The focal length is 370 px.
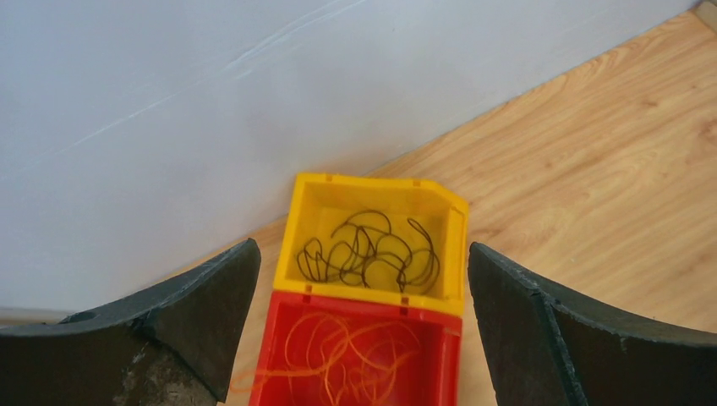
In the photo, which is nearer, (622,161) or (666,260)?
(666,260)

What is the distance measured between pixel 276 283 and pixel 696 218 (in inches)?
17.45

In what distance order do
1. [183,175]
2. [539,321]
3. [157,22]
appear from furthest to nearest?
[183,175]
[157,22]
[539,321]

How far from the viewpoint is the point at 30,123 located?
8.10 inches

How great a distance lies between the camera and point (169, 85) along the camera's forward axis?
8.88 inches

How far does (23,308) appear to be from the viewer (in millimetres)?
361

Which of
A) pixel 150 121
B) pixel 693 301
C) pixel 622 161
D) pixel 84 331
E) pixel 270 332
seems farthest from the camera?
pixel 622 161

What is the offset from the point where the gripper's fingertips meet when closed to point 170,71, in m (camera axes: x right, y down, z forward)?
(-0.116, -0.098, 0.068)

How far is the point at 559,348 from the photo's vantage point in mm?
80

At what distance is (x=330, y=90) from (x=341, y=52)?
1.43 inches

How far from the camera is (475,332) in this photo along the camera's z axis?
37.9 cm

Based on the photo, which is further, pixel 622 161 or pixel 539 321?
pixel 622 161

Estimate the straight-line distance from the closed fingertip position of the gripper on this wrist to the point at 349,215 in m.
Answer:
0.285

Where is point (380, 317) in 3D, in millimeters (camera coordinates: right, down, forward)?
(15, 107, 351)

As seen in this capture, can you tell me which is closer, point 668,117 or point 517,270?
point 517,270

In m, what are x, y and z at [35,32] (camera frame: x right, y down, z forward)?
(-0.155, -0.082, 0.170)

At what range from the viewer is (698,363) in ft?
0.157

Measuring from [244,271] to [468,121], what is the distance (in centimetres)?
39.2

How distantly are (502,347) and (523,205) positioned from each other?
33.7 cm

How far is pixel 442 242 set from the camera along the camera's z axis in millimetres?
379

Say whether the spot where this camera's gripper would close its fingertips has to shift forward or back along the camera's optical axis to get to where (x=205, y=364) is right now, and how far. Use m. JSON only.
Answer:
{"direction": "back", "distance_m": 0.049}

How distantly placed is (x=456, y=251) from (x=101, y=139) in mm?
309

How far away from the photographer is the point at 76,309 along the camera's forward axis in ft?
1.352

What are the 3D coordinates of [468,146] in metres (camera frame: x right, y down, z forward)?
(0.127, -0.073, 0.448)

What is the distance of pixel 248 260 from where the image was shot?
0.136 m

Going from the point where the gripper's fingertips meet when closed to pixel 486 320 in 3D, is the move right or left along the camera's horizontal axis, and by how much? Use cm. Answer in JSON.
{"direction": "right", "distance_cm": 4.3}

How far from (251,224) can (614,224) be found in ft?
1.334
